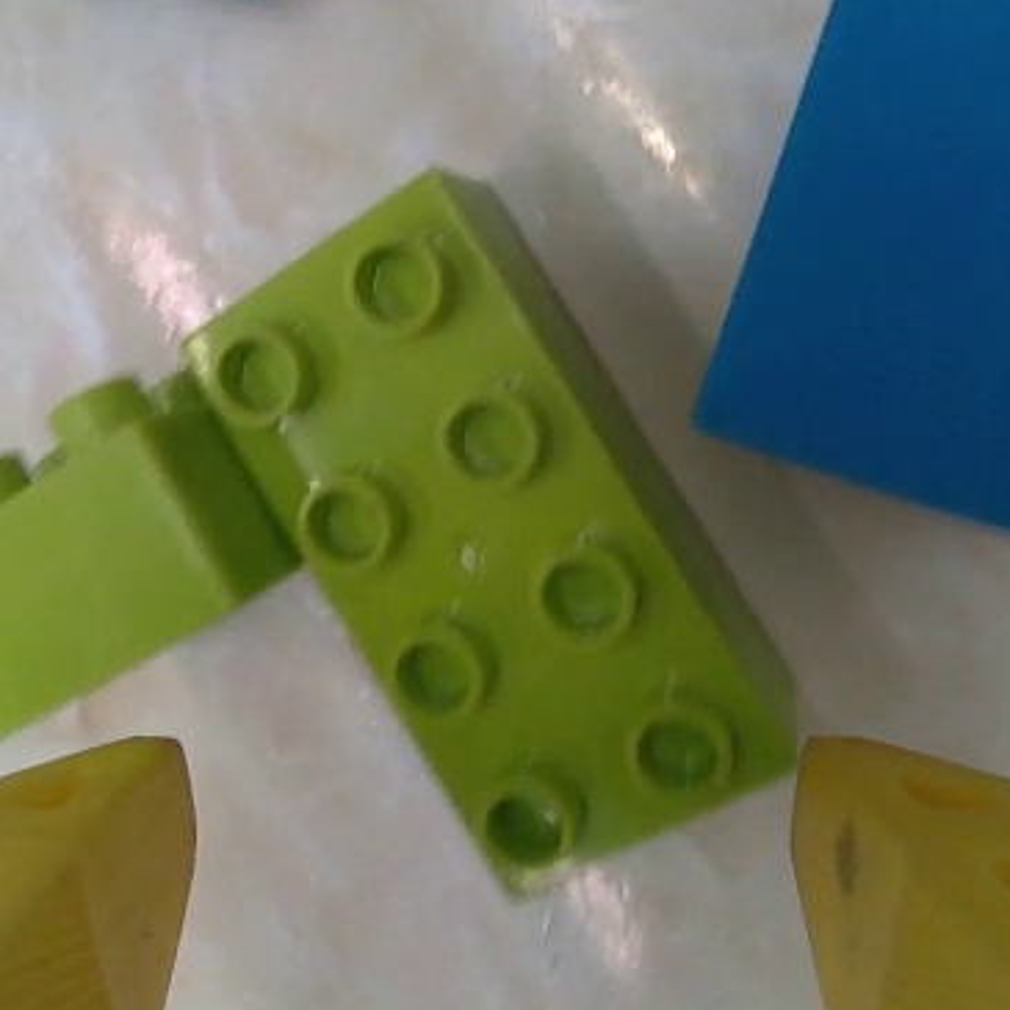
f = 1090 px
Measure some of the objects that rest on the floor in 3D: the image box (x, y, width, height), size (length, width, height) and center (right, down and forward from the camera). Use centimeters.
green toy brick: [185, 172, 609, 719], [6.0, 3.1, 2.6], [0.1, 0.1, 10.7] cm

